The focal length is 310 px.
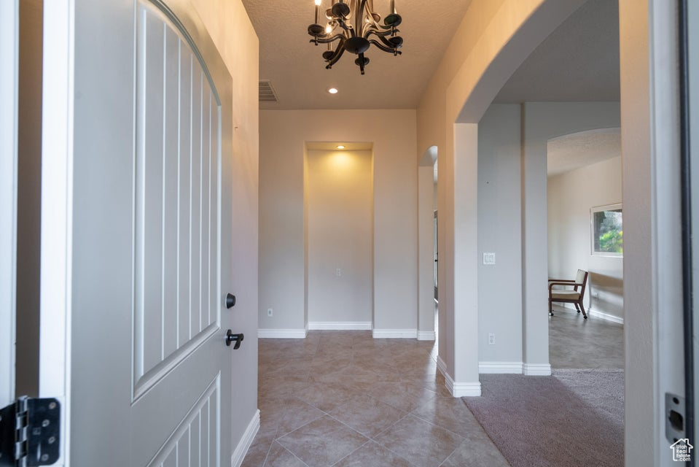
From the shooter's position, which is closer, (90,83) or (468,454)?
(90,83)

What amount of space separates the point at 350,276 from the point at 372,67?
2858 mm

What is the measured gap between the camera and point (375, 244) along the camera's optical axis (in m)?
4.21

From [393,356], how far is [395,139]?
2.79 metres

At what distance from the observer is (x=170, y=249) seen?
0.80 meters

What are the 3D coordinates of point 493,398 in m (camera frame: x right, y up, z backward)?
(1.20, -1.38, -2.57)

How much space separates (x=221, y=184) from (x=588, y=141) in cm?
543

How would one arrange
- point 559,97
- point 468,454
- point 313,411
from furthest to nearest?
point 559,97, point 313,411, point 468,454

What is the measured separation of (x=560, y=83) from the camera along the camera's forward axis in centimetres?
286

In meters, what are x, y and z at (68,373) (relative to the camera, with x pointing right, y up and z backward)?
(-0.42, -0.21, -0.45)

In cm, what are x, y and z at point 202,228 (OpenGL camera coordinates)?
(-49, 2, -102)

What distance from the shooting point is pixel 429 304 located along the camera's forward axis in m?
4.08

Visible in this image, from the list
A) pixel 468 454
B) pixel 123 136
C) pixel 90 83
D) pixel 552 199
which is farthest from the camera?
pixel 552 199

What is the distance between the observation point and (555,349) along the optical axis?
3938 millimetres

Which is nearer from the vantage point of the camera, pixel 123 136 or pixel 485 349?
pixel 123 136

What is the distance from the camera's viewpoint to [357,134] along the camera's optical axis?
4.22 m

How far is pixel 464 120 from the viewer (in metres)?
2.58

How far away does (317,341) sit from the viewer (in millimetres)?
4078

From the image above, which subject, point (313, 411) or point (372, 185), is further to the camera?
point (372, 185)

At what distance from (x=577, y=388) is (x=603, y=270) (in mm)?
3841

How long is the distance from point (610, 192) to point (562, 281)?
179 centimetres

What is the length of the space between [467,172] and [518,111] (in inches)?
50.6

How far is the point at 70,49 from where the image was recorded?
0.46 meters
